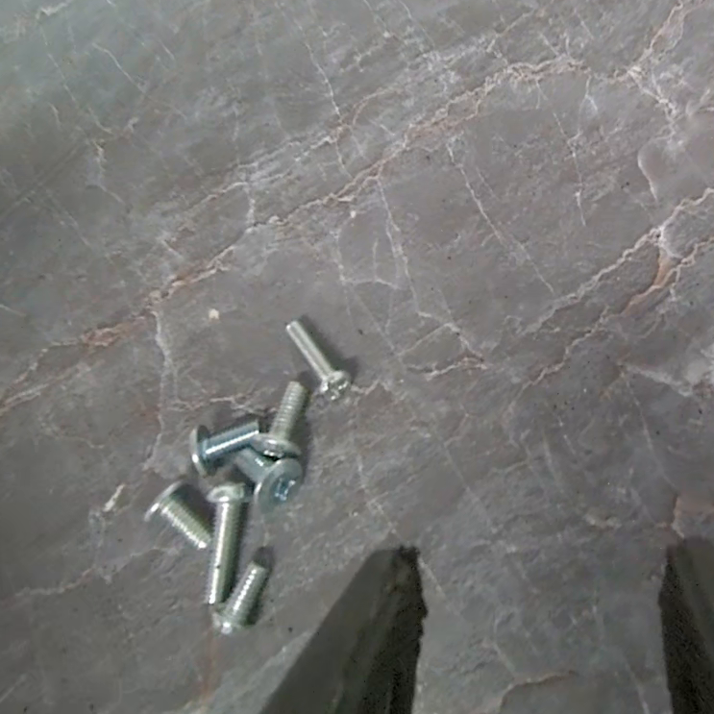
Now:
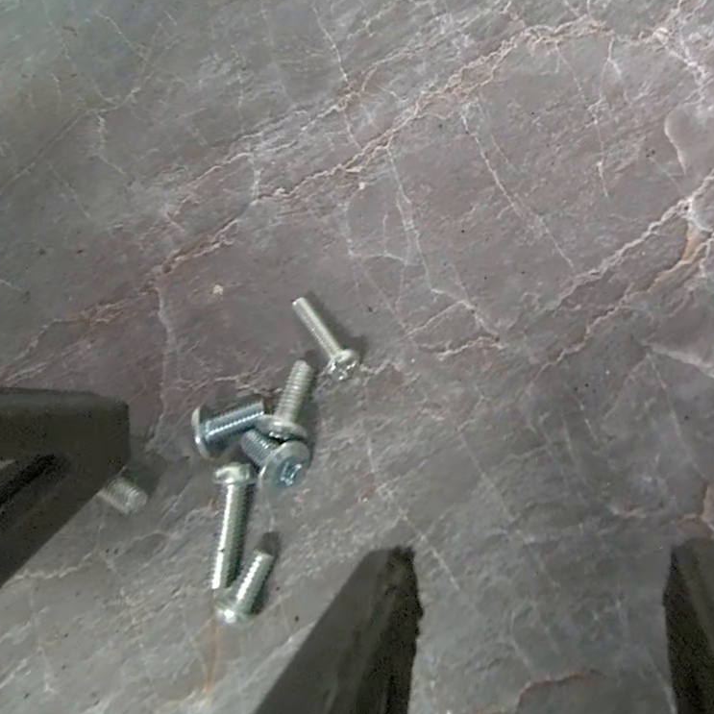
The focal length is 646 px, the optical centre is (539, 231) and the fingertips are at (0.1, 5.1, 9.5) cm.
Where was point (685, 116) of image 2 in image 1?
[657, 150]
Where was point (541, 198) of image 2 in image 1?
[523, 226]
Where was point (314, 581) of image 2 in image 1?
[307, 593]
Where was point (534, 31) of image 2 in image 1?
[516, 68]
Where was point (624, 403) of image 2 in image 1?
[600, 419]
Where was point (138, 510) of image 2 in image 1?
[136, 527]
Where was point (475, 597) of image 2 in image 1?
[460, 604]
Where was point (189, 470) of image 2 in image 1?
[186, 488]
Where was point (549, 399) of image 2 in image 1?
[530, 416]
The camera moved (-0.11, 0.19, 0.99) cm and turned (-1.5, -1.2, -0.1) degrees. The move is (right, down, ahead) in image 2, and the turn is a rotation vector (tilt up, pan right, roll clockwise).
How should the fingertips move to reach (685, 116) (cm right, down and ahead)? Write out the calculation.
Same point in image 1: (657, 150)
Lens distortion: small, but non-square pixels can throw off triangulation
Depth ≈ 15.4 cm
Right of the camera ≈ 3.5 cm
Down from the camera ≈ -2.5 cm
From the fingertips = (right, down, depth) - fingertips = (3.5, -2.5, 15.4) - (0.1, 5.1, 9.5) = (3.4, -7.6, 5.9) cm
If I closed now, would that point be between the fingertips? no
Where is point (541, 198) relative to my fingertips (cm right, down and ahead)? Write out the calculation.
Same point in image 1: (523, 226)
Lens distortion: small, but non-square pixels can throw off triangulation
Depth ≈ 15.6 cm
Right of the camera = (x - centre x) · depth / focal length = (541 - 539) · 15.6 / 646 = 0.0 cm
Down from the camera = (y - centre y) · depth / focal length = (198 - 231) · 15.6 / 646 = -0.8 cm
From the fingertips = (right, down, depth) - fingertips = (0.0, -0.8, 15.6) - (0.1, 5.1, 9.5) = (-0.1, -5.9, 6.1) cm
If I closed now, would that point be between the fingertips? no
